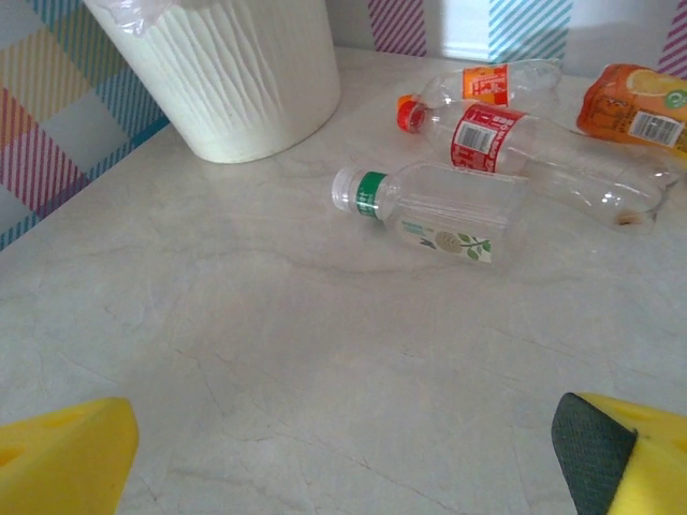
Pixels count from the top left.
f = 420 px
<question>Distance of the bin near <236, 75> relative to the orange juice bottle near <638, 107>?</question>
<answer>It comes to 35.7 cm.</answer>
<question>i need the depth for the orange juice bottle near <638, 107></question>
<answer>The camera is 32.8 cm from the orange juice bottle near <638, 107>.</answer>
<question>Quick one: depth of the bin near <236, 75>?</question>
<answer>I'd estimate 42.2 cm.</answer>
<question>i need the depth for the surface at <105, 479></question>
<answer>8.3 cm.</answer>
<question>what is distance of the surface at <547, 33> to the camera</question>
<answer>About 45.1 cm from the camera.</answer>
<question>How far into the scene is the surface at <430, 88>, counting from the camera?</question>
<answer>Its depth is about 42.4 cm.</answer>
<question>Guess how far the surface at <40, 176> is from the lens.</question>
<answer>Close to 58.7 cm.</answer>
<question>More than 20 cm between the camera and the surface at <459, 469>? (Y/N)</question>
<answer>Y</answer>
